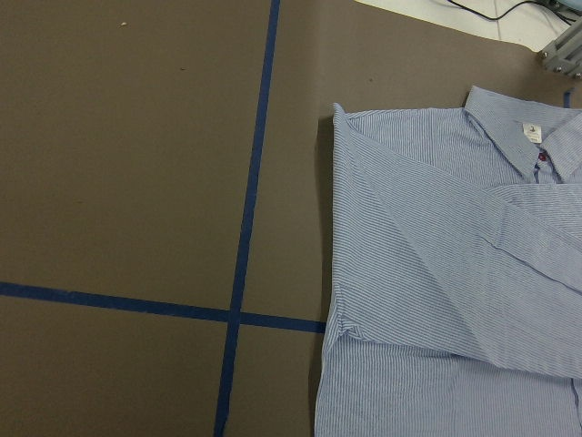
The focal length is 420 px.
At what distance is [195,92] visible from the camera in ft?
1.395

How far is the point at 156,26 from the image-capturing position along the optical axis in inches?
17.37

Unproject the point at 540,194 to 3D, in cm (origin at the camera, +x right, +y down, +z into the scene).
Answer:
(28.7, -3.1, 48.7)

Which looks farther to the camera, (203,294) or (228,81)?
(228,81)

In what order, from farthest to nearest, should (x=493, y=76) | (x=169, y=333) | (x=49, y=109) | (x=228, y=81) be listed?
(x=493, y=76) → (x=228, y=81) → (x=49, y=109) → (x=169, y=333)

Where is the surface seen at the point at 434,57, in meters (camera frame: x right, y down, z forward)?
(0.178, -0.204, 0.528)

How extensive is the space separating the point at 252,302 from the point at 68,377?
14.9cm

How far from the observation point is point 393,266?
1.347 feet

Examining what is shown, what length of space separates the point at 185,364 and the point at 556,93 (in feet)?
1.863

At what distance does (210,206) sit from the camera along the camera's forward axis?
15.25 inches

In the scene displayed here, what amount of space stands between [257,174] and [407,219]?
0.524 ft

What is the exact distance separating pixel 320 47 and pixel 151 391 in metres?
0.394

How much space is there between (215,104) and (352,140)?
14.6 cm

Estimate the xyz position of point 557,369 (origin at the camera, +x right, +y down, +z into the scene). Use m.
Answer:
(0.261, 0.145, 0.413)

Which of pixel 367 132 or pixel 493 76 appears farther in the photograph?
pixel 493 76

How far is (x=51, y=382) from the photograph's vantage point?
0.310m

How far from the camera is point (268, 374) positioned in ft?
1.144

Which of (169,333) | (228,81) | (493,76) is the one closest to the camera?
(169,333)

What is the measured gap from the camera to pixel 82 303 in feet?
1.093

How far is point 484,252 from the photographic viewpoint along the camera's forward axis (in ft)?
1.449

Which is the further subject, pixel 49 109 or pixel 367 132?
pixel 367 132

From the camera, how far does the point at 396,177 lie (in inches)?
17.65

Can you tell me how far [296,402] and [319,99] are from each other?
1.000 ft
